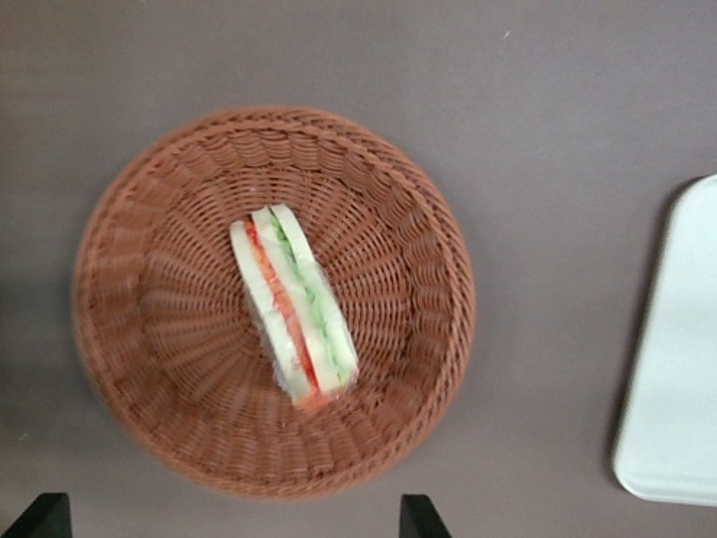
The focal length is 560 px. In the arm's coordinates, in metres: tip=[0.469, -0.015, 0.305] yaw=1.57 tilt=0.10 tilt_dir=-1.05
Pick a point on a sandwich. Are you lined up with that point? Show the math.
Sandwich: pixel (295, 308)
Going straight down, the gripper lands at: (286, 340)
Gap right in the image ~ 0.005 m
Gap up in the image ~ 0.018 m
Image right, in the arm's axes = (cos(yaw), sin(yaw)) = (cos(1.57), sin(1.57)) = (0.001, 1.000)
Image up, in the arm's axes = (-sin(yaw), cos(yaw)) = (-1.000, 0.001)
Move = gap right * image right + gap up * image up = 0.005 * (0.001, 1.000) + 0.018 * (-1.000, 0.001) = (-0.018, 0.005) m
New position = tip + move = (0.469, -0.015) + (-0.018, 0.005) = (0.451, -0.010) m
Length of the move = sqrt((-0.018)**2 + 0.005**2) = 0.019 m
Lined up (within 0.02 m)? 0.019 < 0.02, so yes
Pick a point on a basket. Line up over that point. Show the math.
Basket: pixel (169, 343)
Going straight down, the gripper lands at: (286, 340)
Gap right in the image ~ -0.104 m
Gap up in the image ~ -0.028 m
Image right, in the arm's axes = (cos(yaw), sin(yaw)) = (cos(1.57), sin(1.57)) = (0.001, 1.000)
Image up, in the arm's axes = (-sin(yaw), cos(yaw)) = (-1.000, 0.001)
Move = gap right * image right + gap up * image up = -0.104 * (0.001, 1.000) + (-0.028) * (-1.000, 0.001) = (0.028, -0.104) m
New position = tip + move = (0.469, -0.015) + (0.028, -0.104) = (0.497, -0.119) m
Length of the move = sqrt(0.028**2 + (-0.104)**2) = 0.108 m
Lined up already (within 0.02 m)? 0.108 >= 0.02, so no
